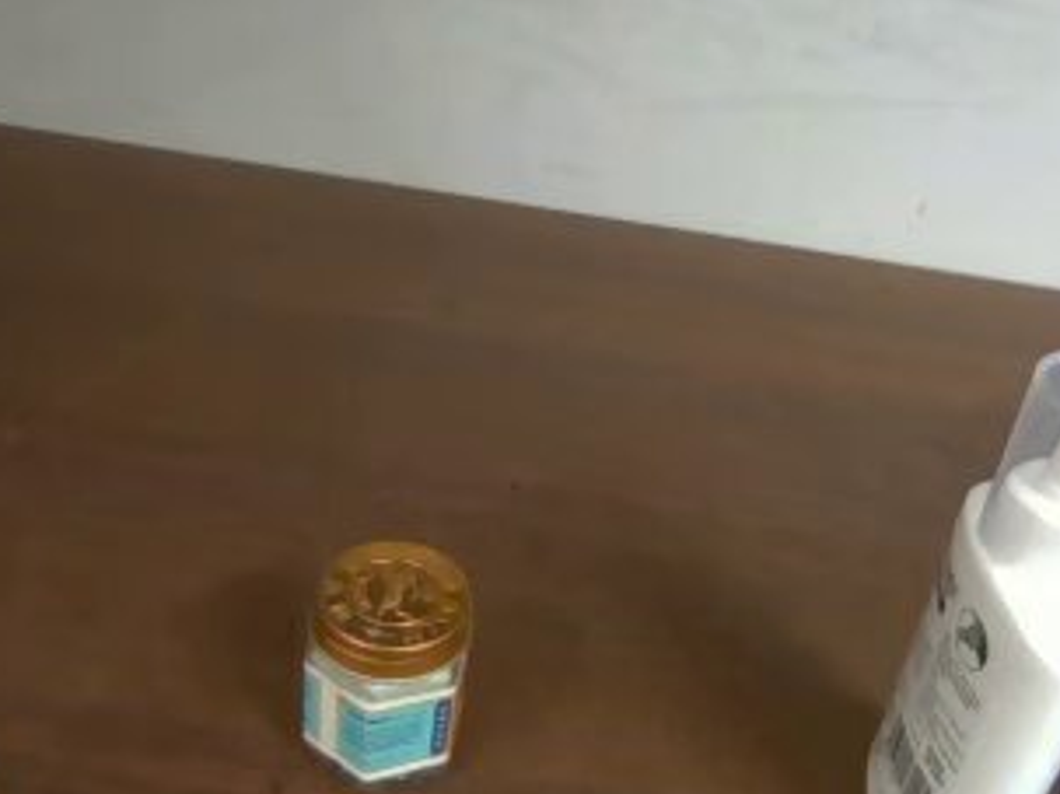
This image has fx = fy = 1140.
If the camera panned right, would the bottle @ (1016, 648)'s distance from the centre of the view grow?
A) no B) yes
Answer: A
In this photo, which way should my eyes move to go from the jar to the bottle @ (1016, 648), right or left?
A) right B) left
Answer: A
